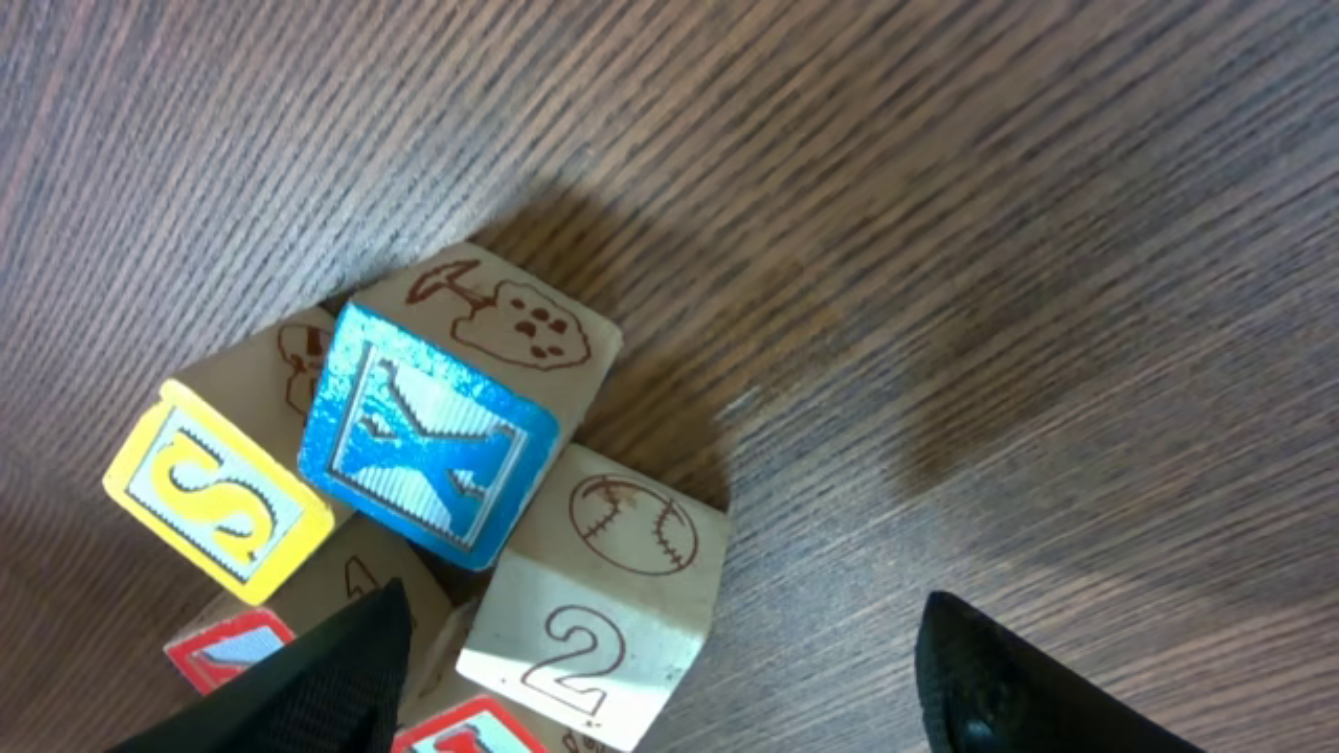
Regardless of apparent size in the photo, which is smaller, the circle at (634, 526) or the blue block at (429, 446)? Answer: The circle.
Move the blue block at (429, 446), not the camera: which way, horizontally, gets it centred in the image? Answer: Right.
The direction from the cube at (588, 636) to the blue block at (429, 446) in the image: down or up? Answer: Up.
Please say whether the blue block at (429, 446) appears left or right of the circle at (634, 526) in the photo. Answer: Left.
